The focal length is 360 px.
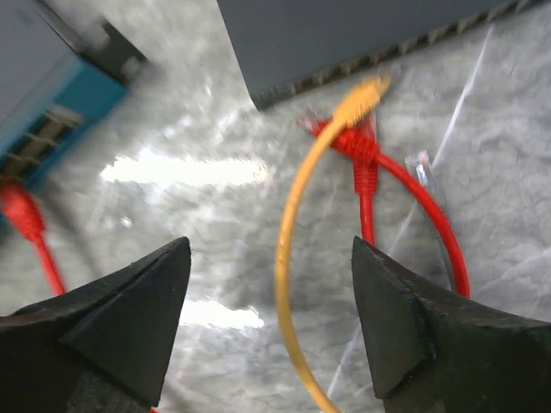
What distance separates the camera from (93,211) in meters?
0.205

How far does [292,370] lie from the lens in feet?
0.621

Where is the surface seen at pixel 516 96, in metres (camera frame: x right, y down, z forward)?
(0.124, -0.057, 0.179)

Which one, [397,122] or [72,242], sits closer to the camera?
[397,122]

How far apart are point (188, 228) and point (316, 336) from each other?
9.0 centimetres

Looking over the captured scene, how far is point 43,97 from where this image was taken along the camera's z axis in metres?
0.163

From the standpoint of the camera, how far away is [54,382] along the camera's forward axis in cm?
6.6

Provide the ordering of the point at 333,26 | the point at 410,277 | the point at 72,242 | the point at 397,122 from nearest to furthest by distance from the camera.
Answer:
the point at 410,277 → the point at 333,26 → the point at 397,122 → the point at 72,242

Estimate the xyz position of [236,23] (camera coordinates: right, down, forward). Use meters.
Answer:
(-0.019, -0.089, 0.171)

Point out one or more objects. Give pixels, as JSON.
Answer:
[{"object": "yellow cable", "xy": [282, 261]}]

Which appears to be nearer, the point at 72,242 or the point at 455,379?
the point at 455,379

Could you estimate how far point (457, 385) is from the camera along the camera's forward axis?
0.062 meters

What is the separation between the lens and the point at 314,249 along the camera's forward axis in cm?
18.9

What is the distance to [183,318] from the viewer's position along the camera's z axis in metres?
0.197

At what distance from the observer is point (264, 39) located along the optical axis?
0.169 meters

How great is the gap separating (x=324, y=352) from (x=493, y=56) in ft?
0.583

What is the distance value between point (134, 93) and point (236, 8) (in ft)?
0.251

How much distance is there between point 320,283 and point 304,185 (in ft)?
0.186
